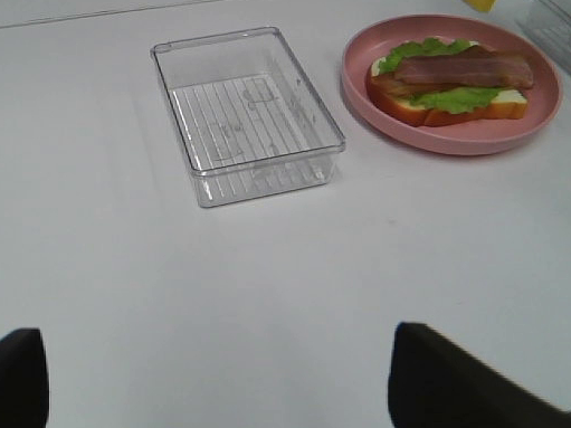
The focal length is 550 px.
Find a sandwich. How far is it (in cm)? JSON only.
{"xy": [431, 82], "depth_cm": 53.1}
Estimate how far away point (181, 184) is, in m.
0.49
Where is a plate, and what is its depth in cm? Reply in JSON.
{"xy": [473, 138], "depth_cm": 52.3}
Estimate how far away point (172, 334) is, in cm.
39.6
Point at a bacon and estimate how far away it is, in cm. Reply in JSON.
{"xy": [478, 67], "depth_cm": 54.1}
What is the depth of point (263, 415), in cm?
35.8
